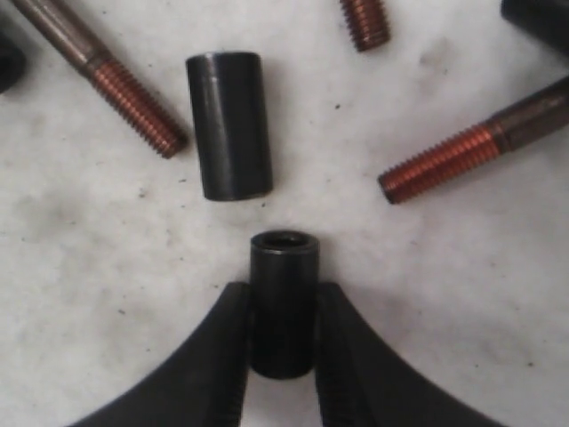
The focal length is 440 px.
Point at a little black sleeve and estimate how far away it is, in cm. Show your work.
Location: (283, 268)
Endpoints: (284, 229), (284, 378)
Size in pixels = 378 - 229 = 149 px
Actual size ≈ 3.7 cm
Depth = focal length × actual size / size in pixels = 440 × 3.7 / 149 = 10.9 cm
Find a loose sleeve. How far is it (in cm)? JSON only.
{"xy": [229, 124], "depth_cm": 10.0}
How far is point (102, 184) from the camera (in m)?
0.124
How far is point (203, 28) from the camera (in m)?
0.111
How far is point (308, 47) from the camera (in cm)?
10.9
